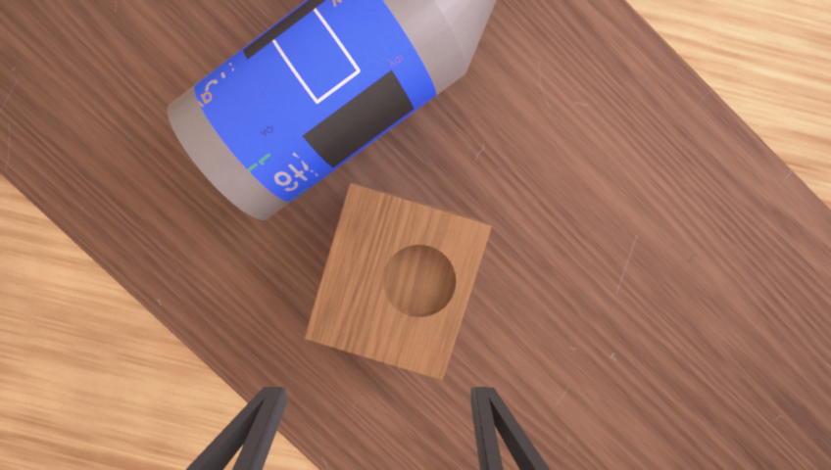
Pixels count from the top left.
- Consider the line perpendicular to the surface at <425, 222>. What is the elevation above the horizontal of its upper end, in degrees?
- about 90 deg
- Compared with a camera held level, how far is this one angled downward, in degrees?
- about 85 deg
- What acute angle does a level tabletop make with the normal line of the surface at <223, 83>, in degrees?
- about 57 deg
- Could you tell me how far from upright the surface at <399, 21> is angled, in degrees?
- about 81 deg
